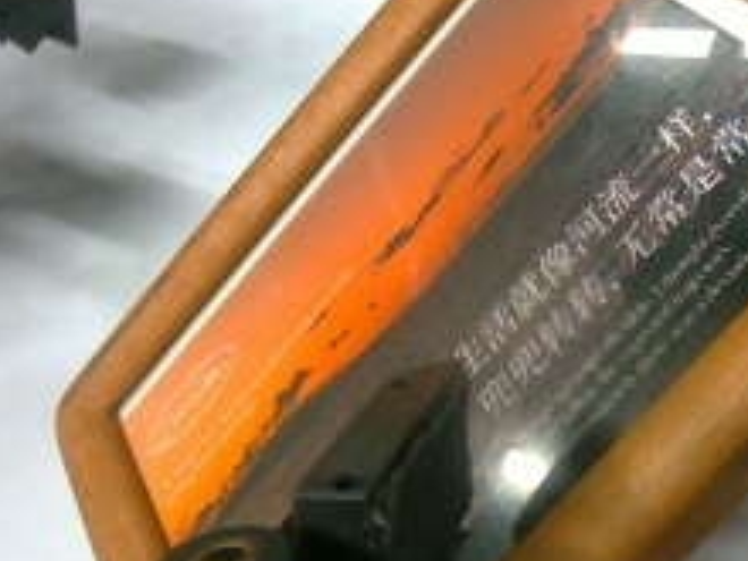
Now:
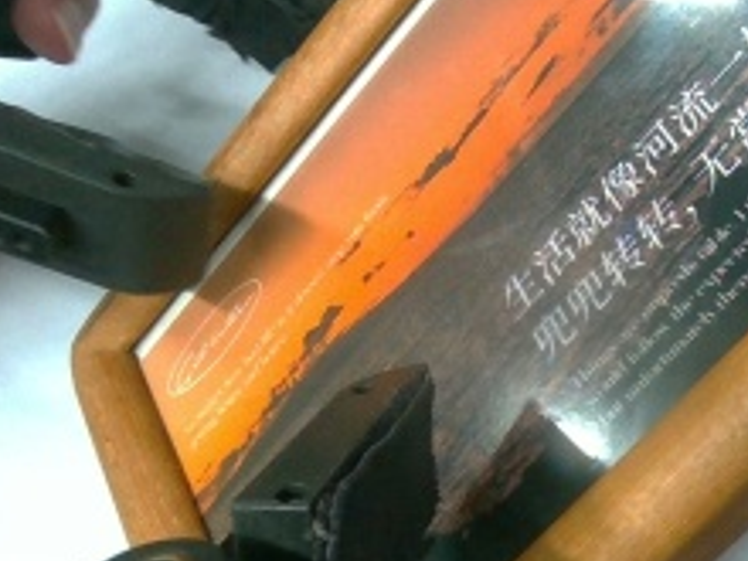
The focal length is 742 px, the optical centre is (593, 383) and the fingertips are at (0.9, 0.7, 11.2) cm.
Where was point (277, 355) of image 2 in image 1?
[250, 415]
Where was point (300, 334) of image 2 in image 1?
[272, 396]
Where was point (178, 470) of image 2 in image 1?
[156, 524]
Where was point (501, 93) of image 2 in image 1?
[453, 179]
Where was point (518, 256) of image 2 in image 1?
[467, 326]
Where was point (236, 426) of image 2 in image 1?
[211, 482]
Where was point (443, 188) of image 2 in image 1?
[402, 264]
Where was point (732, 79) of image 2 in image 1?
[650, 172]
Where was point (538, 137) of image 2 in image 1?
[485, 220]
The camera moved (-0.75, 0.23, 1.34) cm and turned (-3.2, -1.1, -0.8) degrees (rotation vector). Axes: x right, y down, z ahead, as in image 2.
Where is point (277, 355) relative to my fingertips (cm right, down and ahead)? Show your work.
In image 1: (250, 415)
Lens distortion: small
With the camera's turn undone = (250, 415) rotated by (3.2, 1.1, 0.8) degrees = (267, 369)
Shift in y = 369 - 355 = 14 px
Pixels from centre = 369 - 383 = -14 px
Depth = (focal length × move down - pixels from centre × move ahead) / shift = (742 × 0.23 - (-14) × 1.34) / 14 = (170.66 - (-18.76)) / 14 = 189.42 / 14 = 13.5 cm
Right of the camera = (x - centre x) × depth / focal length = (277 - 593) × 13.5 / 742 = -5.7 cm
Down from the camera = (y - centre y) × depth / focal length = (355 - 383) × 13.5 / 742 = -0.5 cm
Offset = (right, down, depth) - fingertips = (-5.7, -0.5, 13.5) - (0.9, 0.7, 11.2) = (-6.6, -1.2, 2.3) cm
Would closing now pinch that exact spot? no
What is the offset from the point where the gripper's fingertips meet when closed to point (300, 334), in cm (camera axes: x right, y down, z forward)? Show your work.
In image 1: (272, 396)
Lens distortion: small
With the camera's turn undone = (272, 396) rotated by (3.2, 1.1, 0.8) degrees = (289, 350)
Shift in y = 350 - 334 = 16 px
Pixels from centre = 350 - 383 = -33 px
Depth = (focal length × move down - pixels from centre × move ahead) / shift = (742 × 0.23 - (-33) × 1.34) / 16 = (170.66 - (-44.22)) / 16 = 214.88 / 16 = 13.4 cm
Right of the camera = (x - centre x) × depth / focal length = (300 - 593) × 13.4 / 742 = -5.3 cm
Down from the camera = (y - centre y) × depth / focal length = (334 - 383) × 13.4 / 742 = -0.9 cm
Offset = (right, down, depth) - fingertips = (-5.3, -0.9, 13.4) - (0.9, 0.7, 11.2) = (-6.2, -1.6, 2.2) cm
Would closing now pinch that exact spot? no
